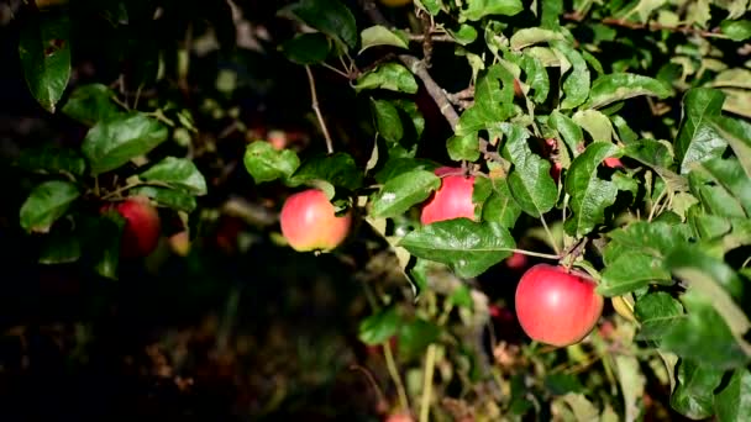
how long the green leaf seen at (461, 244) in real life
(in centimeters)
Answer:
8.9 centimeters
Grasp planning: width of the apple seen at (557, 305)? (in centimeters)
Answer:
7.1 centimeters
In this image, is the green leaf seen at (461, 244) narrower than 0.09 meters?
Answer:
yes
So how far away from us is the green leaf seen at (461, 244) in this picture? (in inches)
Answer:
35.5 inches
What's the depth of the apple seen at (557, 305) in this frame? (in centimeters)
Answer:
92.3 centimeters
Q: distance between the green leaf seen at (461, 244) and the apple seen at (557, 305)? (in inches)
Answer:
3.8 inches
